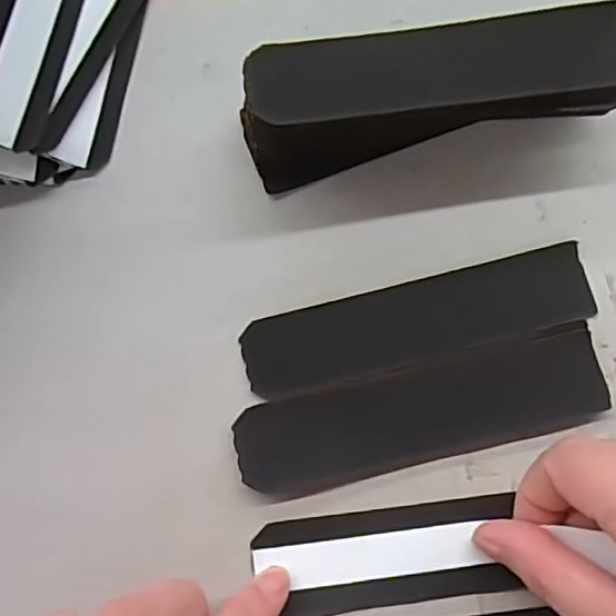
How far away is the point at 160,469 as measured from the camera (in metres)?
0.25

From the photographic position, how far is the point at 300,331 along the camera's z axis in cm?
25.8

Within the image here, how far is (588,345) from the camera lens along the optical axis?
25.8cm

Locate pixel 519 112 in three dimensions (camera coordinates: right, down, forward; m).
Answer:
(0.081, -0.075, 0.251)

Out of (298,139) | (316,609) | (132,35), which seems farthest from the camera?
(132,35)

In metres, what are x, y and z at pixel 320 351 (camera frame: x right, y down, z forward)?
(0.005, 0.017, 0.257)

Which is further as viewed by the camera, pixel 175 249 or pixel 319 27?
pixel 319 27

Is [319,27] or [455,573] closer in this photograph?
[455,573]

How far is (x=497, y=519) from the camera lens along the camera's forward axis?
9.19 inches

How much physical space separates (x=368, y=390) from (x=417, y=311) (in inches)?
1.47

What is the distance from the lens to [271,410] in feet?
0.82

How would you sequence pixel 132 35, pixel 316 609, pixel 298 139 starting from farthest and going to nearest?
pixel 132 35, pixel 298 139, pixel 316 609

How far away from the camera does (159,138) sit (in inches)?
10.75

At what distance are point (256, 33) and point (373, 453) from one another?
0.612ft

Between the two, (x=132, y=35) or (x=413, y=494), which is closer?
(x=413, y=494)

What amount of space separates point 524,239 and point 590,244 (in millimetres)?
28

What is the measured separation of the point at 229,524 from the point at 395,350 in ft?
0.30

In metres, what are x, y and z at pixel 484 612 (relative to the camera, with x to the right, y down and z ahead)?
(0.063, 0.109, 0.235)

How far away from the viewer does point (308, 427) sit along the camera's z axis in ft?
0.82

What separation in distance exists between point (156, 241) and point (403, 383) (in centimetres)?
11.4

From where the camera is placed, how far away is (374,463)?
9.79 inches

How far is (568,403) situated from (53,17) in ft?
0.83

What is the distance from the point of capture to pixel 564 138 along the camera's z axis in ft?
0.92
